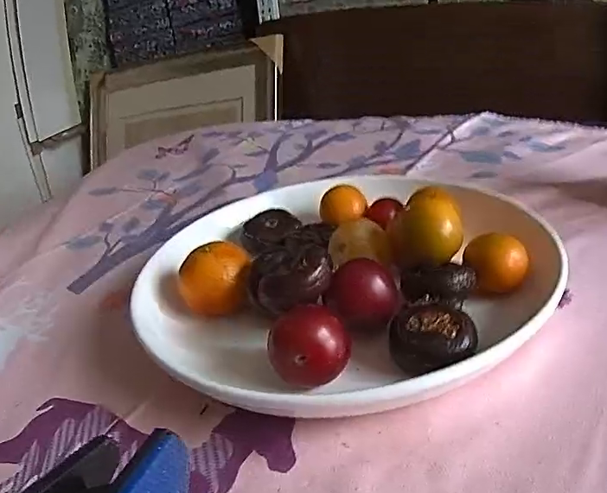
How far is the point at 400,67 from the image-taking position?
1.213m

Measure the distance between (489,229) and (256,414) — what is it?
0.203 meters

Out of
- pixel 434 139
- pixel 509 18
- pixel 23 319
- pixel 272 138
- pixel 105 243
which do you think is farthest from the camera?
pixel 509 18

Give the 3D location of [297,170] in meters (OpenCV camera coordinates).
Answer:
(-0.007, -0.082, 0.576)

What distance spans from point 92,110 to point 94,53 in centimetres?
21.6

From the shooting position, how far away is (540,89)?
1087 millimetres

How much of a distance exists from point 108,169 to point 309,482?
58.8 cm

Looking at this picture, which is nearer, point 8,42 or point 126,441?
point 126,441

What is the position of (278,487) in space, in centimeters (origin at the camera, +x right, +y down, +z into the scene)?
(-1.3, 10.2, 21.2)

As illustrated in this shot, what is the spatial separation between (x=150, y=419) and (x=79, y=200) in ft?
1.303

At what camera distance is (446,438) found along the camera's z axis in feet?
0.717

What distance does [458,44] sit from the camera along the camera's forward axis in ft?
3.728

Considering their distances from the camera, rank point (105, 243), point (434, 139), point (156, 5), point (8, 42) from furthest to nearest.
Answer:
point (156, 5) > point (8, 42) > point (434, 139) > point (105, 243)

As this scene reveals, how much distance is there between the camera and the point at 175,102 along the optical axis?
4.681 feet

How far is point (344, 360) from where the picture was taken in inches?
9.52

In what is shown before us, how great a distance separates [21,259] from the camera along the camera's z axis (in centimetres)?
47.0

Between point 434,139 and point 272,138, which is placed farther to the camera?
point 272,138

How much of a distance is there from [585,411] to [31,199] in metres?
1.584

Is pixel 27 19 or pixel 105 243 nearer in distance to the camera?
pixel 105 243

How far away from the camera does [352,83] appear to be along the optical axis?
4.174 feet

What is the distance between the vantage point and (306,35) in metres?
1.283

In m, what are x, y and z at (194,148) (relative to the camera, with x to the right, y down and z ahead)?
(-0.152, -0.133, 0.712)

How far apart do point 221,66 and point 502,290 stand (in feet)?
4.000
